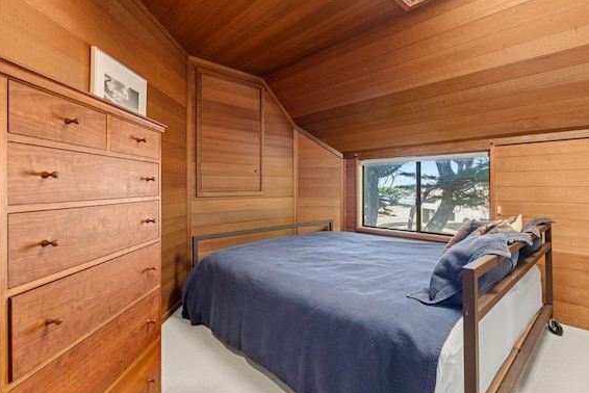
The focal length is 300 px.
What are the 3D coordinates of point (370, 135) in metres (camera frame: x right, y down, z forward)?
(0.93, -0.74, 3.60)

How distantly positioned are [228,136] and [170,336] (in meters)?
2.04

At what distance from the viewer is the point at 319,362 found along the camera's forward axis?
1.42 m

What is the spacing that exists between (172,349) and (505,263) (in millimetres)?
2155

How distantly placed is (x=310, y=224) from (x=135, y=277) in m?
2.75

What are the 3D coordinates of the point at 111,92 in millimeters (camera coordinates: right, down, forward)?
(-1154, -665, 1915)

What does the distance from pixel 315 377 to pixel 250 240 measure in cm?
227

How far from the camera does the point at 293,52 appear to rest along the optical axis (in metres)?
2.89

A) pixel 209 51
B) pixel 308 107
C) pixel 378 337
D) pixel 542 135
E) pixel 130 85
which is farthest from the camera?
pixel 308 107

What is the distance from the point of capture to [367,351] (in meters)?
1.23

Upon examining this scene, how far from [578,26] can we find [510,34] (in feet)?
1.11

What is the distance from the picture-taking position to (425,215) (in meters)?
3.63

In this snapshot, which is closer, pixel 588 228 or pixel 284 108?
pixel 588 228

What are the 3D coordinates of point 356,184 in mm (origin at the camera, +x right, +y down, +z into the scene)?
(868, -172, 4165)

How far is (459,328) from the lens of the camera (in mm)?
1167

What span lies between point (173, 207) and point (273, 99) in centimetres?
189

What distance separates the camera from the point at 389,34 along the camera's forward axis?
2.34 metres

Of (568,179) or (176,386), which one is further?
(568,179)

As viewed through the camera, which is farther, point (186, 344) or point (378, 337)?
point (186, 344)

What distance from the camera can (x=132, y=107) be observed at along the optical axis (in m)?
2.14

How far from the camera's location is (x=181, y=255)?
2984 mm

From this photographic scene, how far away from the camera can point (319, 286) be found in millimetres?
1665

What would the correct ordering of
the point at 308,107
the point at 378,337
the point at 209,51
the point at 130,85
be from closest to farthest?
the point at 378,337
the point at 130,85
the point at 209,51
the point at 308,107
